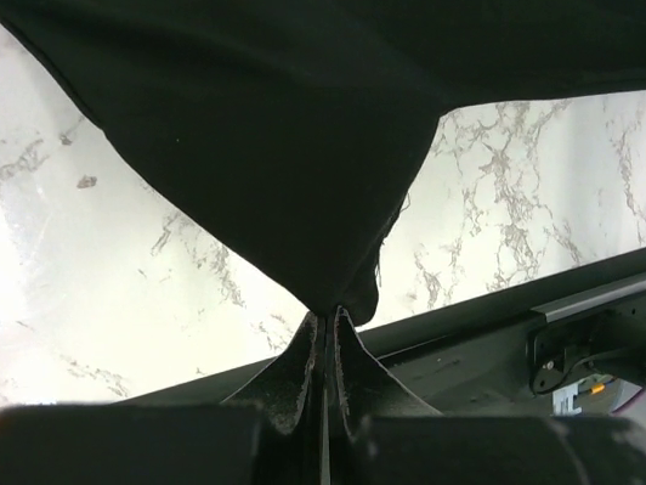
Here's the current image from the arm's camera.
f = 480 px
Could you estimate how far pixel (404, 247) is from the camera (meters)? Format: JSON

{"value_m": 0.38}

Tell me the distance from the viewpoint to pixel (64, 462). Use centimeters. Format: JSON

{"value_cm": 3}

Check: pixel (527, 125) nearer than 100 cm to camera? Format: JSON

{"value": true}

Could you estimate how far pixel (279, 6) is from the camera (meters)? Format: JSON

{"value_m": 0.28}

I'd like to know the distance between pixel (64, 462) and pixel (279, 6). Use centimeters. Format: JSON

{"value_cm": 29}

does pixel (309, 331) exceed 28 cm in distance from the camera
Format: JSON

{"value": false}

